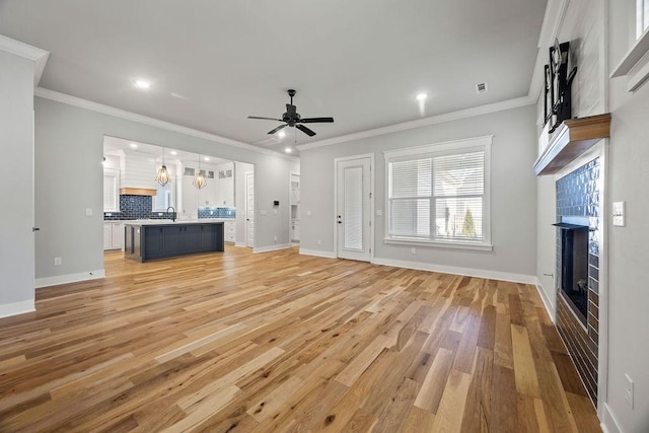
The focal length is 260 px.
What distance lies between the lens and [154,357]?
2.02 m

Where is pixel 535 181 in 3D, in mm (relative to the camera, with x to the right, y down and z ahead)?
(3247, -545, 4035)

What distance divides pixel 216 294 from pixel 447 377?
289 cm

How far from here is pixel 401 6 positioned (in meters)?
2.32

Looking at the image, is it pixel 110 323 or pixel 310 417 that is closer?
pixel 310 417

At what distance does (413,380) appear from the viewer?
69.2 inches

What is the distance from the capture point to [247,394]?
5.25ft

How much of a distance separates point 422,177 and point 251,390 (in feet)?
14.9

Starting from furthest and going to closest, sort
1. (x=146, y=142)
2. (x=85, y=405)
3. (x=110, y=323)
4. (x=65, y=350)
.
(x=146, y=142) > (x=110, y=323) > (x=65, y=350) > (x=85, y=405)

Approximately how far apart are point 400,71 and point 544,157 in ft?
6.46

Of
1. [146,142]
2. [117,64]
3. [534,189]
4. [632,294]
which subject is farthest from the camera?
[146,142]

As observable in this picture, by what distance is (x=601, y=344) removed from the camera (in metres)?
1.41

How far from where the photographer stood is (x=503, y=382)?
68.3 inches

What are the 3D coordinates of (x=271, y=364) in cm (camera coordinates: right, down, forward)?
(-39, 108, 192)

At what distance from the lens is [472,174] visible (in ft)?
15.1

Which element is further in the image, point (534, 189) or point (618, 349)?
point (534, 189)

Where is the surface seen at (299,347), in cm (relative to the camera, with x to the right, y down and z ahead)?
(-21, 108, 217)

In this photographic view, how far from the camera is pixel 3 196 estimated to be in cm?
275

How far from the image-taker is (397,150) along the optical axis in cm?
539

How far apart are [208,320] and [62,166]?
12.1 ft

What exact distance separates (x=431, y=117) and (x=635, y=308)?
14.6ft

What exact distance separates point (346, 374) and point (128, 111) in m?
5.50

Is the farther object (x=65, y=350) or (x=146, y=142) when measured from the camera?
(x=146, y=142)
